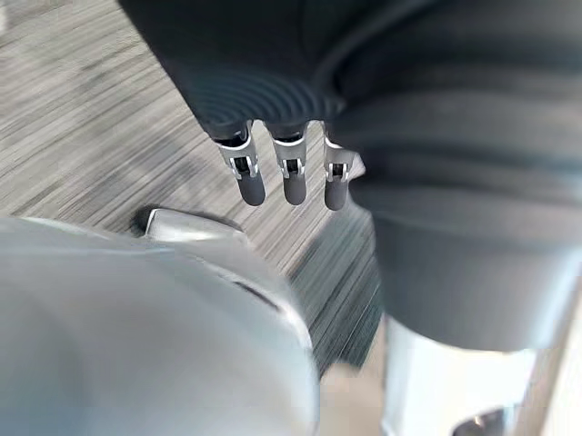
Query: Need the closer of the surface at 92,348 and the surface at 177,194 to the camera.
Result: surface at 92,348
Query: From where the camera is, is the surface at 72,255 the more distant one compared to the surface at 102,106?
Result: No.
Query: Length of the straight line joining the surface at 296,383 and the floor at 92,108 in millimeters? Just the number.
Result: 706
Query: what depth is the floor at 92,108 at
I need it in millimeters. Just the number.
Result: 592
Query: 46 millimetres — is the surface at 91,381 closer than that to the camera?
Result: No.
